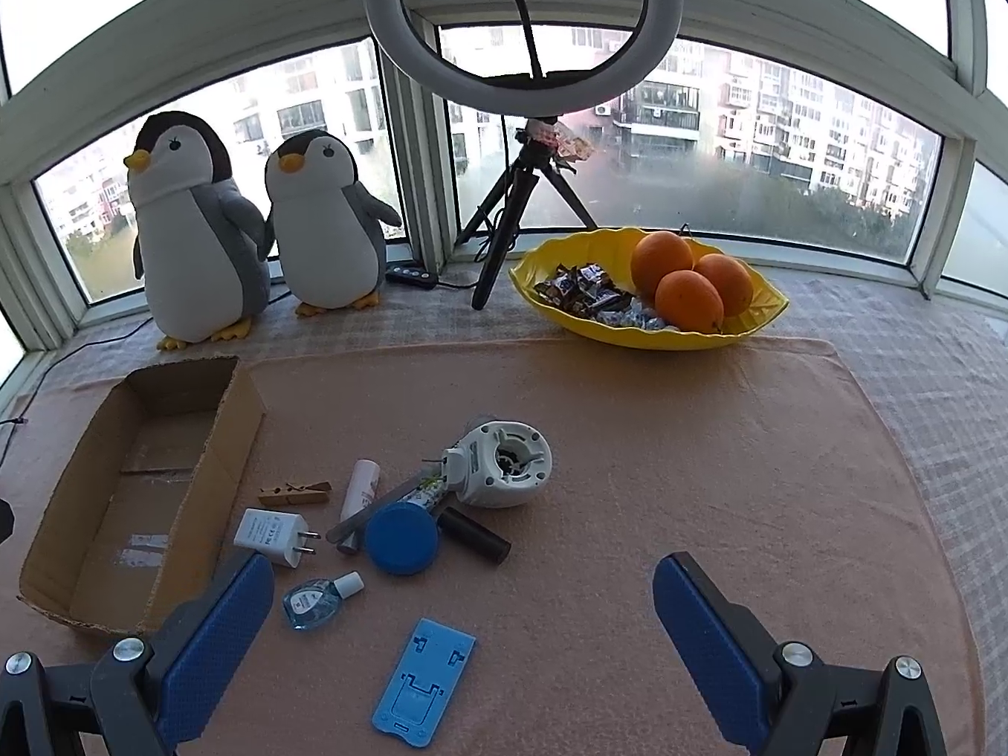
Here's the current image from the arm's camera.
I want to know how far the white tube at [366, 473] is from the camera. about 33.4 centimeters
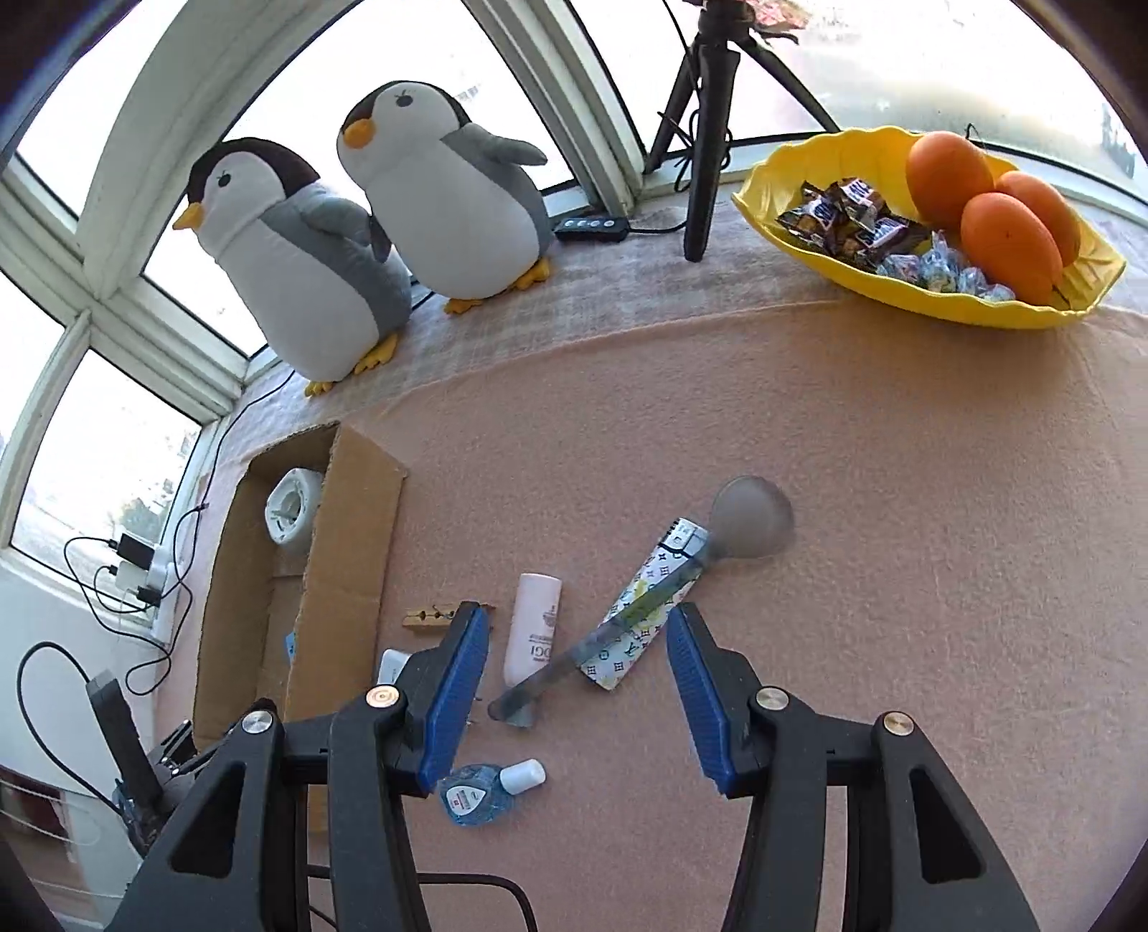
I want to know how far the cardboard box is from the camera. about 31.1 centimeters
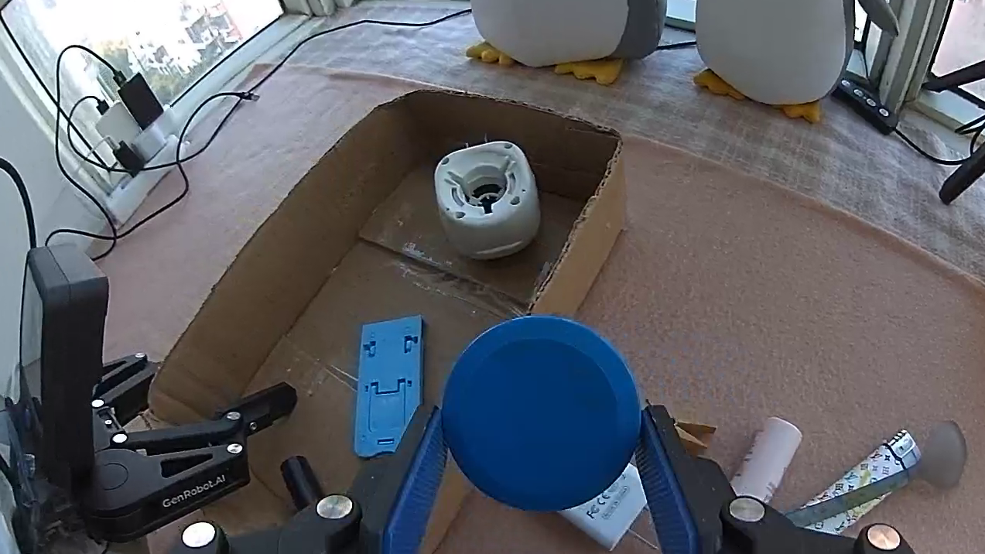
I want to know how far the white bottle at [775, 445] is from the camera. about 18.4 centimeters
